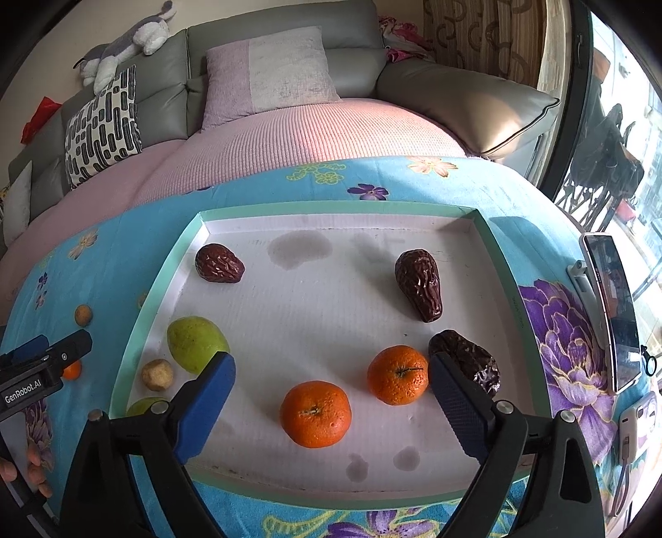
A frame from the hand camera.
Question: Give me the range from the camera to point (321, 207).
Answer: 23.4 cm.

Question: Give me the range from the camera to point (438, 181).
Answer: 30.0 cm.

Question: Give me the range from the camera to point (453, 449).
Answer: 12.0 cm.

Question: Give me the range from the camera to point (384, 483).
Answer: 11.3 cm.

Question: Give me the range from the camera to point (313, 185).
Answer: 30.3 cm.

Question: Give me the range from the camera to point (466, 169).
Answer: 32.7 cm.

